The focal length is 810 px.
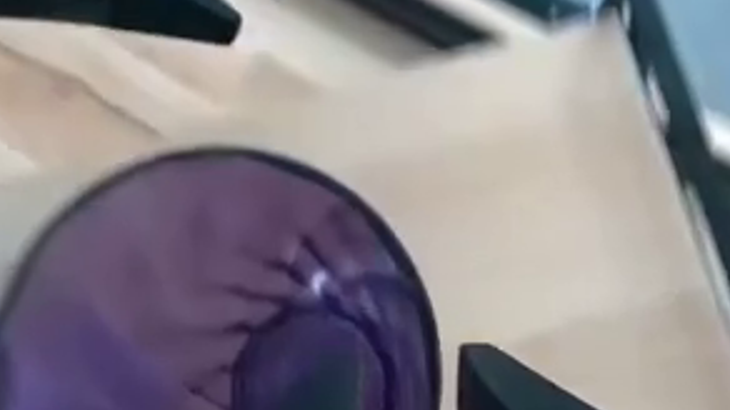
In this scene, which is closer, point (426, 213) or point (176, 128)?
point (426, 213)

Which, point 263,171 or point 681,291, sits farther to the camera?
point 681,291

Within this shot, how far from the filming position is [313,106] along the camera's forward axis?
33.8 centimetres

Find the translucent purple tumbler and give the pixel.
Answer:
(221, 366)

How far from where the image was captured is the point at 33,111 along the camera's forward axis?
1.652ft

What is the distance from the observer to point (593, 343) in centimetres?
30.5

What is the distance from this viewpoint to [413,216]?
0.323 m

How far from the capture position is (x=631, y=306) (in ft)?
1.006

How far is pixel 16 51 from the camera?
515 millimetres

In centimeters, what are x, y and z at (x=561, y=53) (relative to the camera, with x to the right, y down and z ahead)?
(7.9, -6.1, 33.3)

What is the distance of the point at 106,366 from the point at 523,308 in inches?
7.51

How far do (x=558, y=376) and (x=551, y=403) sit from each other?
0.227 m

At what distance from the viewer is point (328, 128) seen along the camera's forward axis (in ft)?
1.099

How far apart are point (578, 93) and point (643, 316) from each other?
0.298 feet

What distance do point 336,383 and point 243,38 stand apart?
1.437ft

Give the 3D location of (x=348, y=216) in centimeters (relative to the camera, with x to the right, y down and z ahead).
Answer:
(-0.3, 0.2, 15.9)

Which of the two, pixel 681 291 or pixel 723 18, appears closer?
pixel 681 291

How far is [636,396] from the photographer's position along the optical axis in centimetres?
29.9
